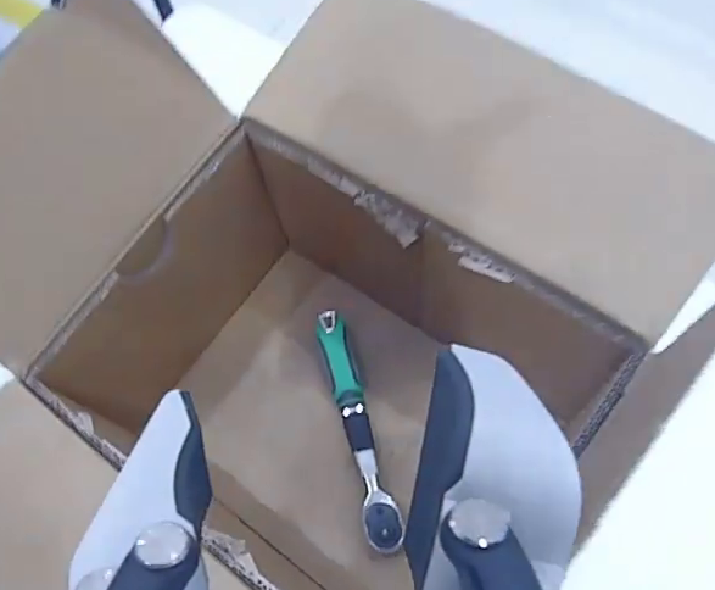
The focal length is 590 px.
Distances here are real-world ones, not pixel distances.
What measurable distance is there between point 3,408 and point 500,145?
1.126ft

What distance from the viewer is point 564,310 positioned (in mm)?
342

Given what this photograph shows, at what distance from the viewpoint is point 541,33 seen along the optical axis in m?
1.61

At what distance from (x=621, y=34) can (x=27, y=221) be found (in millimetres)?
1645

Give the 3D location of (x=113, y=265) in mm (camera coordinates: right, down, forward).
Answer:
(-162, -19, 384)

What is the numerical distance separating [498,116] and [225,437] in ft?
1.05

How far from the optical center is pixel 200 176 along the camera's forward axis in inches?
16.15

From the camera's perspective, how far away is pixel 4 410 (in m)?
0.34

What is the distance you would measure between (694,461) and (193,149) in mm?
433

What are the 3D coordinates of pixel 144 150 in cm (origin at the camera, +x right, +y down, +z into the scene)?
(-14.2, -9.4, 38.9)

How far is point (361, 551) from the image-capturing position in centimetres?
43.1

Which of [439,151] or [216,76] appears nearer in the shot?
[439,151]

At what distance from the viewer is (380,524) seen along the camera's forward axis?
1.369 ft

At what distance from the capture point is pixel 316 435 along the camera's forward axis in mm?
472

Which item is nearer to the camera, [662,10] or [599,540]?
[599,540]

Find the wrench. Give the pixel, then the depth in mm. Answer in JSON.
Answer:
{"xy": [358, 423], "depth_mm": 456}

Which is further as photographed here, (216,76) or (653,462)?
(216,76)

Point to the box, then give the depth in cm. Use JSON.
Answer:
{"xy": [501, 128], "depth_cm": 37.7}

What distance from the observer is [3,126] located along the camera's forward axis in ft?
1.14
